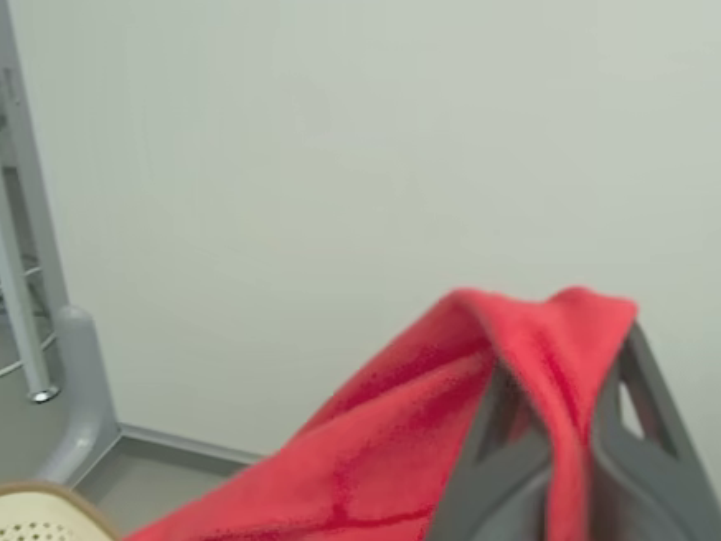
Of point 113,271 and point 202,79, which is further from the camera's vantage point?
point 113,271

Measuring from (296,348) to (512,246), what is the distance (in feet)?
0.917

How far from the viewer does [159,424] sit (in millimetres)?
1045

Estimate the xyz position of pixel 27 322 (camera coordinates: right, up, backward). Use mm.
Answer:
(-368, -60, -1065)

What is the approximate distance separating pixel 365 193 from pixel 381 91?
0.336 feet

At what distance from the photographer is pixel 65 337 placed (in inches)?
38.50

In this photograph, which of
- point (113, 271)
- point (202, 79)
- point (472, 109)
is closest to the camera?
point (472, 109)

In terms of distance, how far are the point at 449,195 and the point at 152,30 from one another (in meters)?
0.279

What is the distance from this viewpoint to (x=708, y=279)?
2.202 feet

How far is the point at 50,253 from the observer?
0.943 metres

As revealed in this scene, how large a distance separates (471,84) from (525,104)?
0.047 m

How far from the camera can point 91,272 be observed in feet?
3.083

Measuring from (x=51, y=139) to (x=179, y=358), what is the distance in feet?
0.857

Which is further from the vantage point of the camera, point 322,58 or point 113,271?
point 113,271

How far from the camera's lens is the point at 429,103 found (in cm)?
68.5

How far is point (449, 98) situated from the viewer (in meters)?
0.674

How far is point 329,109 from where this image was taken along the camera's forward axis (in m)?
0.723

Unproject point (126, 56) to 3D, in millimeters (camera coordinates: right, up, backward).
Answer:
(-191, 183, -771)

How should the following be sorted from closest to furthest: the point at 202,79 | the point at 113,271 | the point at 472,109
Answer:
the point at 472,109
the point at 202,79
the point at 113,271

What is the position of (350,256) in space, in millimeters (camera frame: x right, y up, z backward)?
(-6, 14, -803)

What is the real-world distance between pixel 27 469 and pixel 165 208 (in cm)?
39.1

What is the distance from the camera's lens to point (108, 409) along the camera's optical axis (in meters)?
1.042
